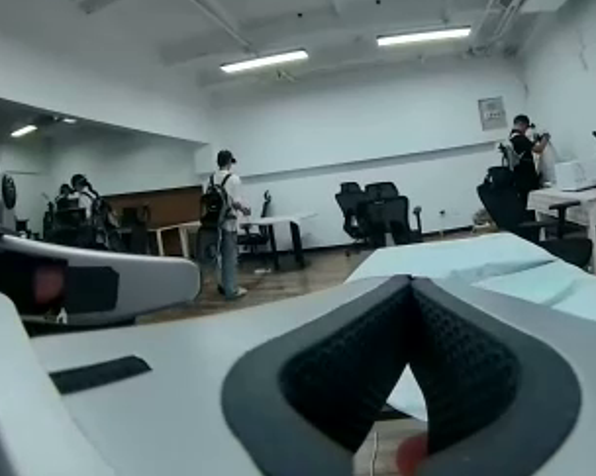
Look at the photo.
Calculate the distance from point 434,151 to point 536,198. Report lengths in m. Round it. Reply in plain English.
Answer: The distance of point 434,151 from point 536,198 is about 2.3 m.
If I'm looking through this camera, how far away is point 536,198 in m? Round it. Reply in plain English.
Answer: Measured from the camera, point 536,198 is 2.2 m away.
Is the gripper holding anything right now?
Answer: No, nothing visible
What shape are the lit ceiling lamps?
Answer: Long and rectangular
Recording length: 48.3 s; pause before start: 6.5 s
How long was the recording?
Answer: The recording was 48.3 s long.
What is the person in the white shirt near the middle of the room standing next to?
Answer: The person is standing next to a white table.
